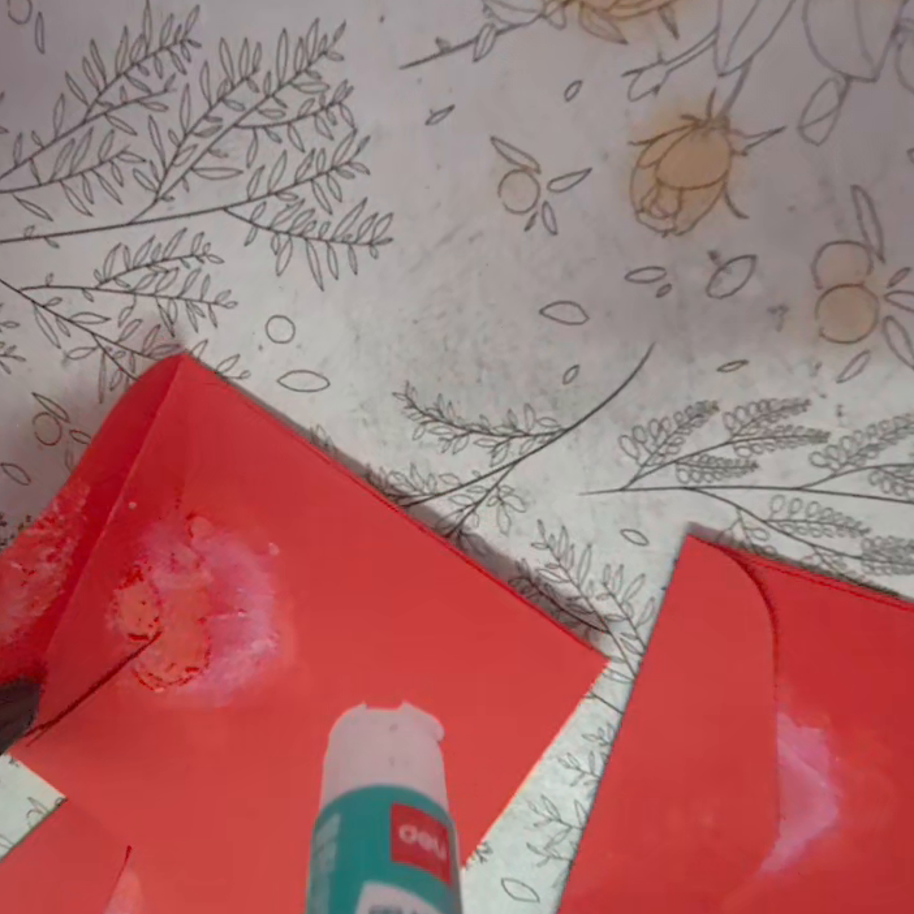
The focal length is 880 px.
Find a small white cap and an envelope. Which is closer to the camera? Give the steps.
Small white cap: at (388, 746), depth ≈ 10.1 cm
Envelope: at (909, 811), depth ≈ 17.8 cm
Comparison: 10.1 < 17.8
Closer to the camera: small white cap
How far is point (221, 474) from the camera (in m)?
0.19
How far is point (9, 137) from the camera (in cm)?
18.4
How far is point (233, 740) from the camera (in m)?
0.21
